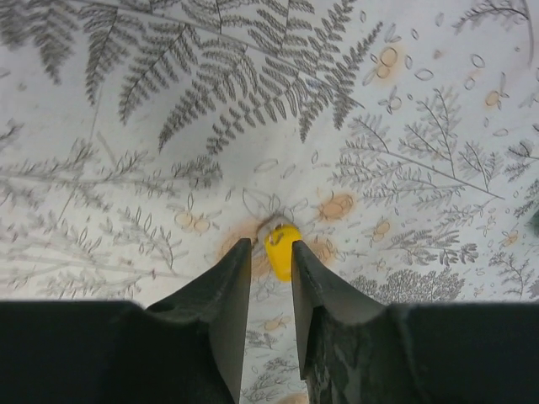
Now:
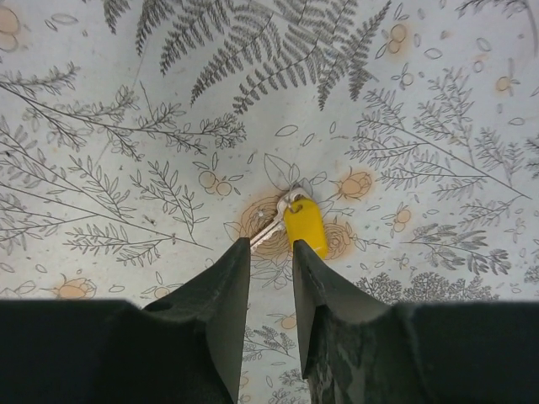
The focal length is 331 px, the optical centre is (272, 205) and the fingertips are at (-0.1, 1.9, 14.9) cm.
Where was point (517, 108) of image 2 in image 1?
[503, 120]
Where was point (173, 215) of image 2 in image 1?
[151, 254]
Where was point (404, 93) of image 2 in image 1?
[391, 117]
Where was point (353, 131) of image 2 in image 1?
[336, 159]
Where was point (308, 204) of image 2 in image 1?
[289, 229]
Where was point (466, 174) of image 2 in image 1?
[447, 185]
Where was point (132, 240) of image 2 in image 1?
[110, 280]
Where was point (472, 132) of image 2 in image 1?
[457, 147]
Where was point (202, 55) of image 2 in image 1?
[167, 98]
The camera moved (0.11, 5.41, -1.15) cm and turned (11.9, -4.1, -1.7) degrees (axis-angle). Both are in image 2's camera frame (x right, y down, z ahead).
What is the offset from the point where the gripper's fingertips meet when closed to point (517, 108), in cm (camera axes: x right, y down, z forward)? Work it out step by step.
Match in image 1: (503, 120)
Lens distortion: small
Corrected for the turn = (503, 120) rotated by (-11.9, 4.1, 1.7) degrees = (534, 195)
Parallax in y = 195 - 108 = 87 px
Pixels from centre = 195 - 205 = -10 px
Depth = (focal length * move down - pixels from centre * move ahead) / parallax = (331 * 5.41 - (-10) * (-1.15)) / 87 = (1790.71 - 11.5) / 87 = 1779.21 / 87 = 20.5 cm
Right of the camera: about 15.4 cm
Down from the camera: about -6.2 cm
Offset = (right, down, depth) - fingertips = (15.4, -6.2, 20.5) - (-0.1, 1.9, 14.9) = (15.5, -8.1, 5.6) cm
Would the fingertips close on that exact spot? no
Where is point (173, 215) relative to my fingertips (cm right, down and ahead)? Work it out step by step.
Match in image 1: (151, 254)
Lens distortion: small
Corrected for the turn = (151, 254) rotated by (-11.9, 4.1, 1.7) degrees = (169, 322)
Parallax in y = 322 - 215 = 107 px
Pixels from centre = 322 - 205 = 117 px
Depth = (focal length * move down - pixels from centre * move ahead) / parallax = (331 * 5.41 - 117 * (-1.15)) / 107 = (1790.71 - (-134.55)) / 107 = 1925.26 / 107 = 18.0 cm
Right of the camera = (x - centre x) * depth / focal length = (173 - 272) * 18.0 / 331 = -5.4 cm
Down from the camera = (y - centre y) * depth / focal length = (215 - 205) * 18.0 / 331 = 0.5 cm
Offset = (right, down, depth) - fingertips = (-5.4, 0.5, 18.0) - (-0.1, 1.9, 14.9) = (-5.3, -1.4, 3.1) cm
Would the fingertips close on that exact spot? no
